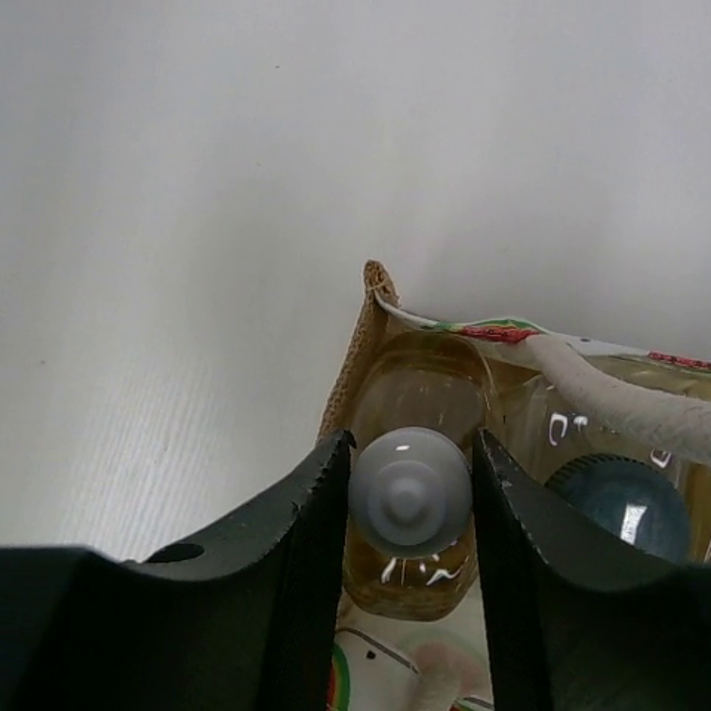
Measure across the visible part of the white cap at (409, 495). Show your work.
Physical size ≈ 2.9 cm
Edges: (409, 427), (409, 556)
Size in pixels = 556 - 427 = 129 px
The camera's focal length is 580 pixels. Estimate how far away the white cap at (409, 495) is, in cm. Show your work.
Depth = focal length * physical size / size in pixels = 580 * 2.9 / 129 = 13.0 cm
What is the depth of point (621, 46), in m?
0.341
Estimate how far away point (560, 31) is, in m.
0.343
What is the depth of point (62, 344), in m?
0.327
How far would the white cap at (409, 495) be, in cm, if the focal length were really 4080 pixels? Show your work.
Depth = focal length * physical size / size in pixels = 4080 * 2.9 / 129 = 91.7 cm
